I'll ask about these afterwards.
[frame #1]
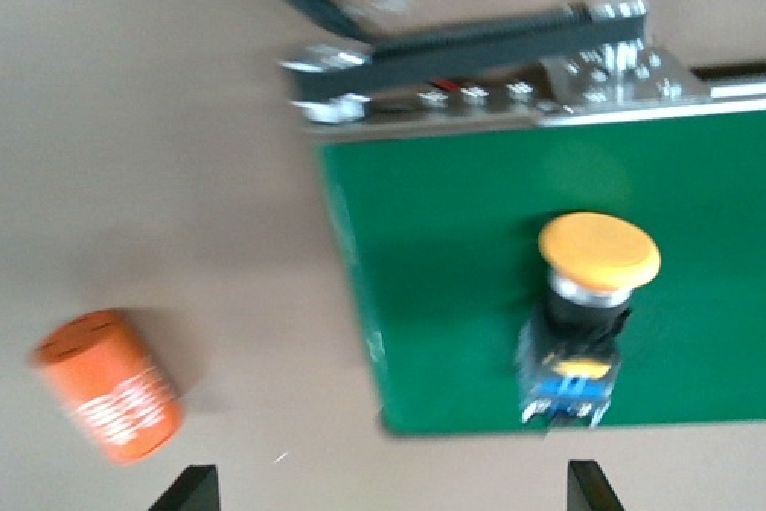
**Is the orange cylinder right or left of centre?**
left

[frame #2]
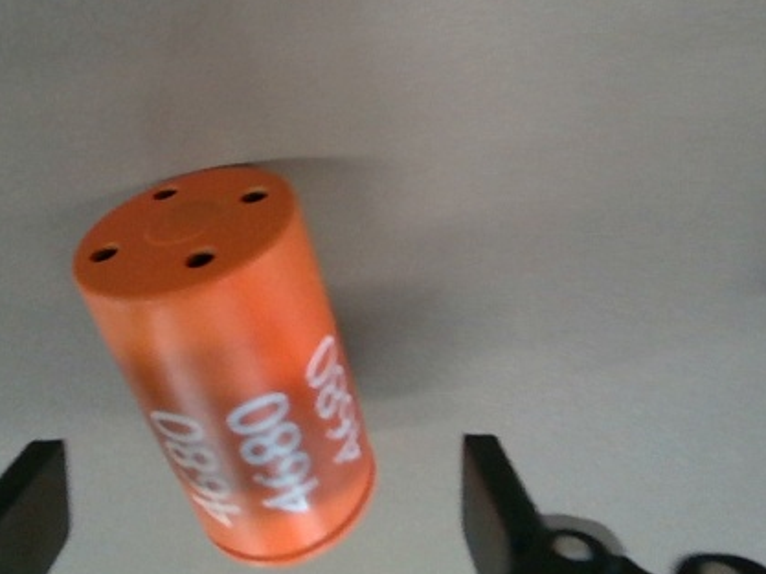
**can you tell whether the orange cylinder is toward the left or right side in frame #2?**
left

